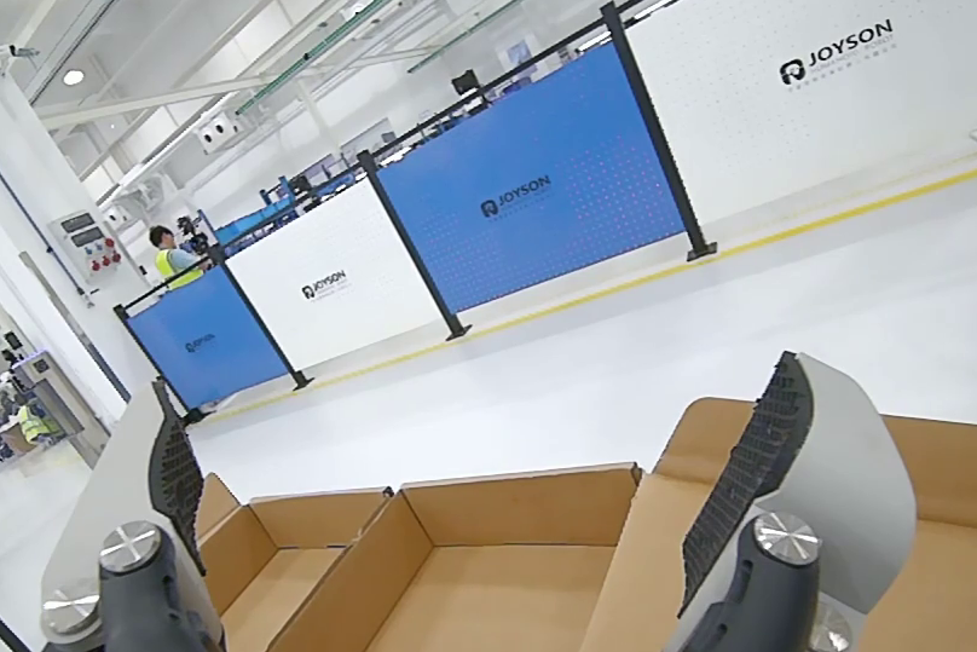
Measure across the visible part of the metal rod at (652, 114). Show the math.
True span ≈ 108.7 cm
Opposite edges: (612, 3), (703, 255)
Span in the image = √((703 − 612)² + (255 − 3)²) = 268 px
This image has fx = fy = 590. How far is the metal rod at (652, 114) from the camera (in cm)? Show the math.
Distance from the camera = focal length × true span / span in the image = 590 × 108.7 / 268 = 239.3 cm
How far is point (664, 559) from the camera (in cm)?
31.2
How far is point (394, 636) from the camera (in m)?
0.426
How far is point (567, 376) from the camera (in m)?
2.157
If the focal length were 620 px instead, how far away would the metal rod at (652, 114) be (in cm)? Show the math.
Distance from the camera = focal length × true span / span in the image = 620 × 108.7 / 268 = 251.5 cm
